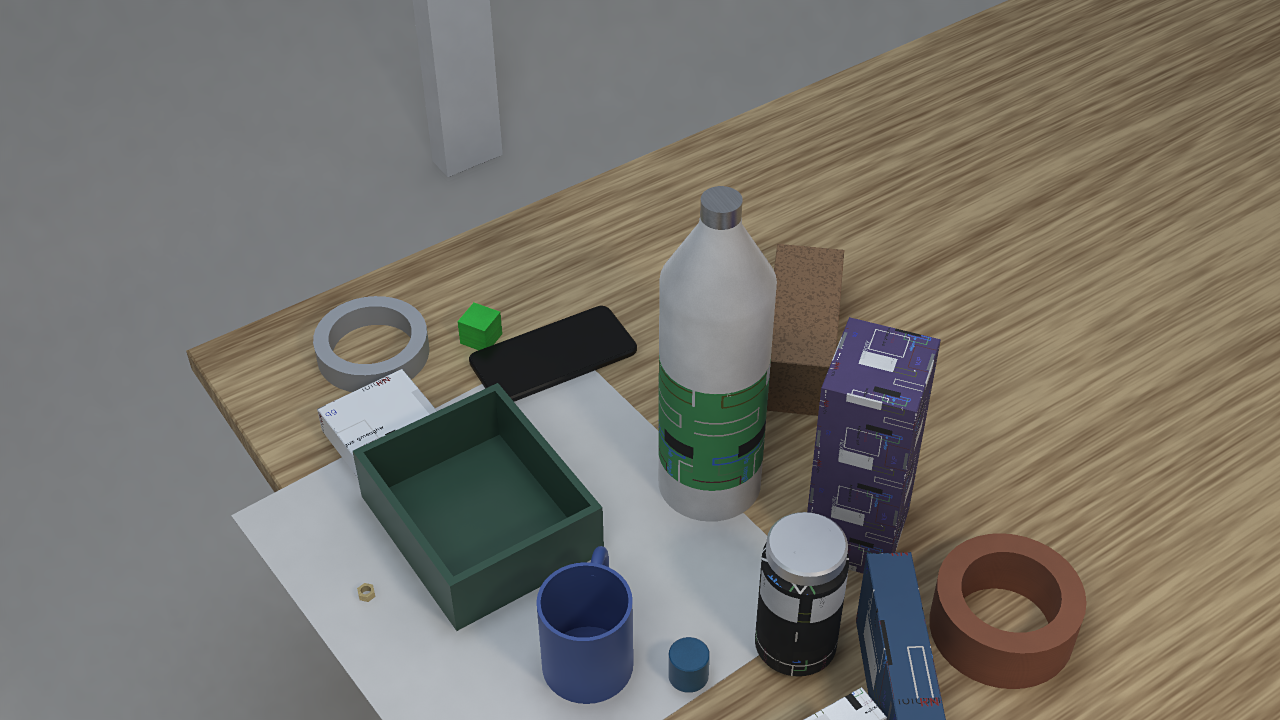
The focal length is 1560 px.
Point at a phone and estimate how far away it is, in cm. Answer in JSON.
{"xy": [554, 353], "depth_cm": 143.4}
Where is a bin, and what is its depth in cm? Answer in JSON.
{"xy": [478, 504], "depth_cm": 131.5}
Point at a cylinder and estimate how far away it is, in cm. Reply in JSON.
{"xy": [688, 664], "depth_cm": 117.0}
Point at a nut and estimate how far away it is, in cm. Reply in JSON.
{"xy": [366, 588], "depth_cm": 125.4}
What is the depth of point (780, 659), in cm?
118.1
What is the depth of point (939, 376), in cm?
142.4
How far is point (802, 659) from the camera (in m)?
1.175
